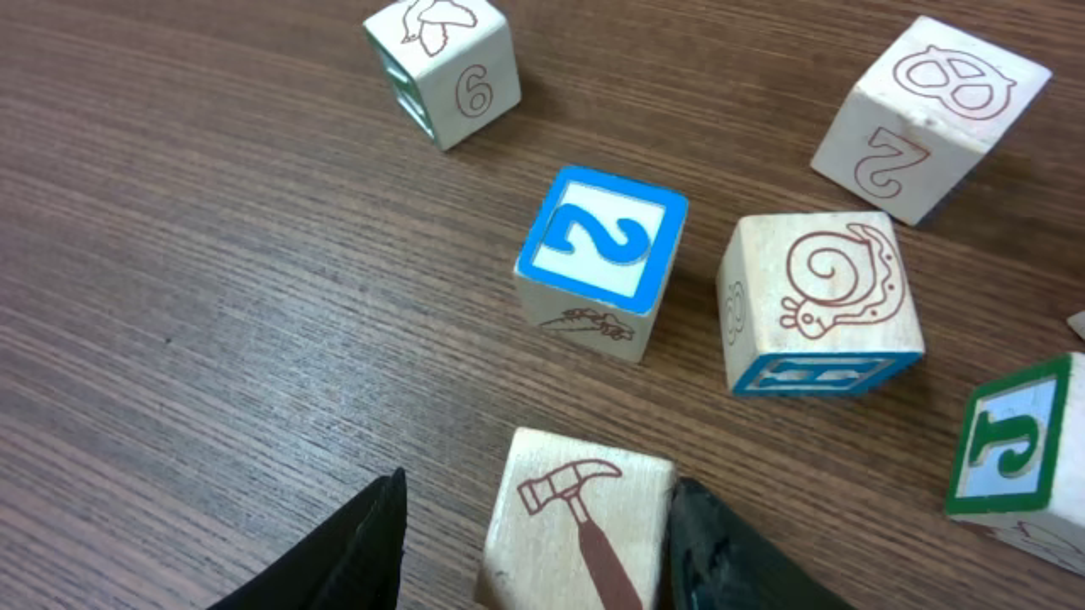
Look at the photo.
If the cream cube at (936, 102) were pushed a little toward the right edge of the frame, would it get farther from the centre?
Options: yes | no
yes
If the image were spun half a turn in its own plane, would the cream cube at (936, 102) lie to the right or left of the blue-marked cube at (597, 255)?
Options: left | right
left
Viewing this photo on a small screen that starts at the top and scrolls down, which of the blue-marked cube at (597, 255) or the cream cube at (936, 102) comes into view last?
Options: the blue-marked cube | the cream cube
the blue-marked cube
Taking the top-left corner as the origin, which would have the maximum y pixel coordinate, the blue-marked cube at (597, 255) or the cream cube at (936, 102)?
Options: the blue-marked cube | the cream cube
the blue-marked cube
